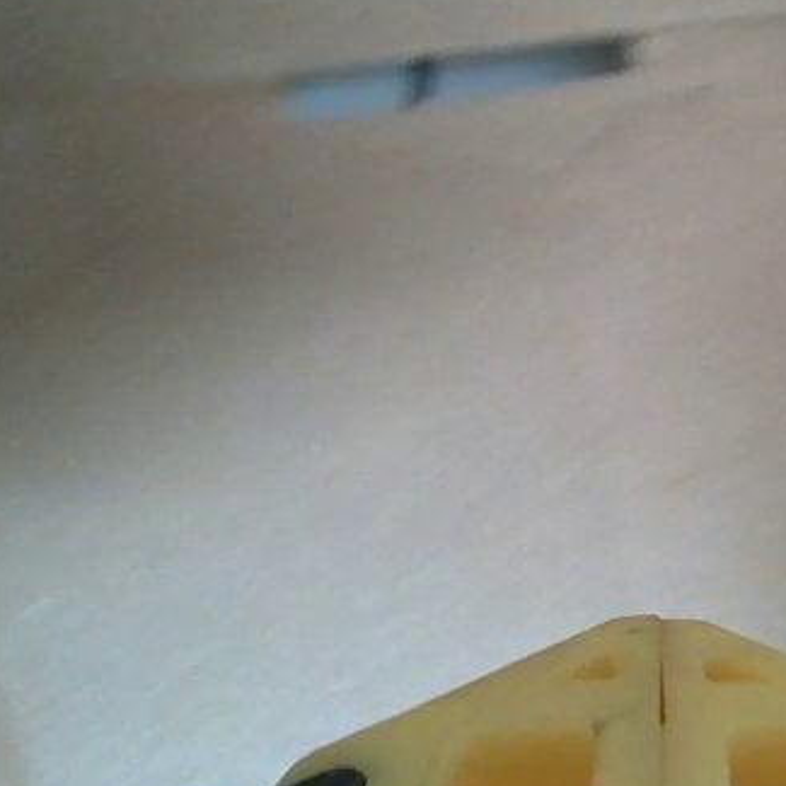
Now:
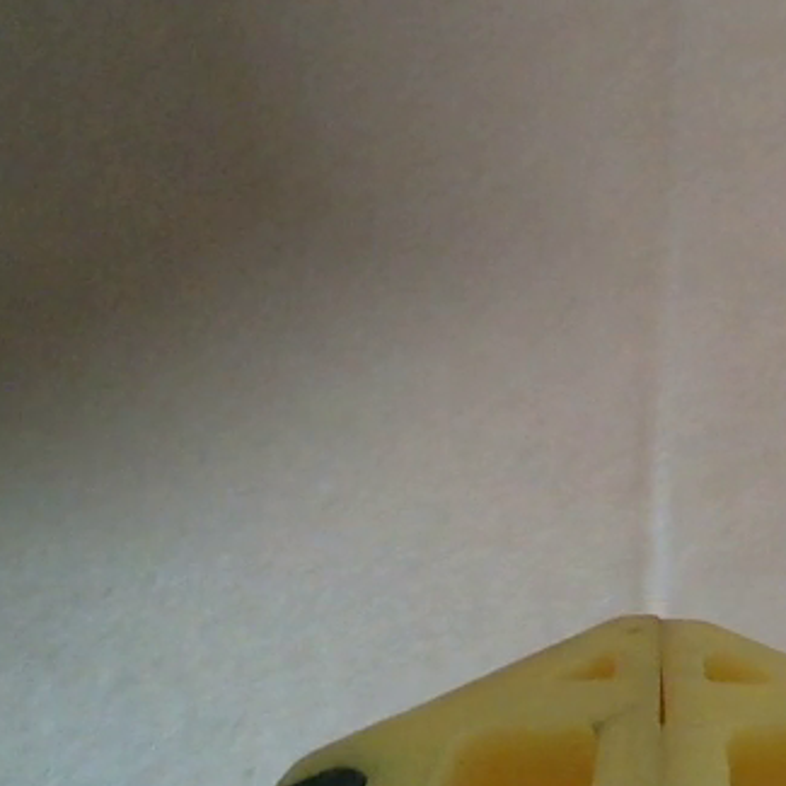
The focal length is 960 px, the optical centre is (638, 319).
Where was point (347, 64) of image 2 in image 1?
out of view
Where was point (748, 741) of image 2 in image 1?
on the gripper
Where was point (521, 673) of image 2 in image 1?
on the gripper
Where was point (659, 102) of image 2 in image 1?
out of view
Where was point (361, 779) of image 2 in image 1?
on the gripper
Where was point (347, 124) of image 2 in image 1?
out of view
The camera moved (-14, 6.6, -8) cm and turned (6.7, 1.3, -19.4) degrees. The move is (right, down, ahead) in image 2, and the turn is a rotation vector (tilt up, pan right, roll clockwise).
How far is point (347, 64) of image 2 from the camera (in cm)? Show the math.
Match in image 1: out of view, so can't triangulate
Estimated depth ≈ 12.0 cm
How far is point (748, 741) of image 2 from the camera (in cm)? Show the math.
Match in image 1: it moves with the camera, so can't triangulate
Estimated depth ≈ 7.1 cm
